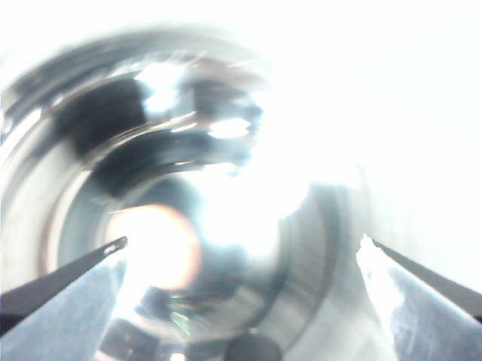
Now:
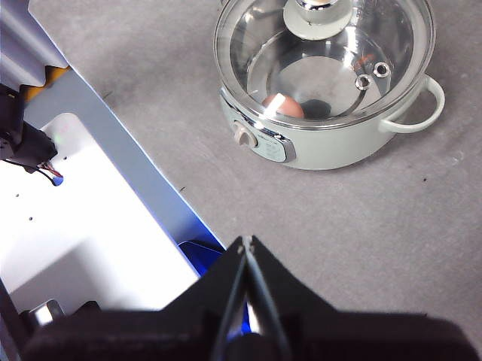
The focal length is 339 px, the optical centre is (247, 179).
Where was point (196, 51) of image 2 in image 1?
out of view
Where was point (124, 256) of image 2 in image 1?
out of view
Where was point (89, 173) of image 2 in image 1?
out of view
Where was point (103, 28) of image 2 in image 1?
out of view
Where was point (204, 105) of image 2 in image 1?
out of view
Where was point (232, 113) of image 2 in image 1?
out of view
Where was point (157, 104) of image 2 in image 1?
out of view
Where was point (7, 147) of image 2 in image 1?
out of view
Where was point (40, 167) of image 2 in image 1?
out of view
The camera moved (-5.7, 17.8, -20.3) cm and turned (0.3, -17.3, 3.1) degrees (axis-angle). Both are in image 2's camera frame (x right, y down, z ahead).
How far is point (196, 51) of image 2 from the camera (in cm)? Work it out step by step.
Match in image 1: out of view, so can't triangulate
Depth ≈ 56.9 cm
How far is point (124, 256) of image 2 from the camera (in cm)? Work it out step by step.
Match in image 1: out of view, so can't triangulate
Depth ≈ 46.6 cm
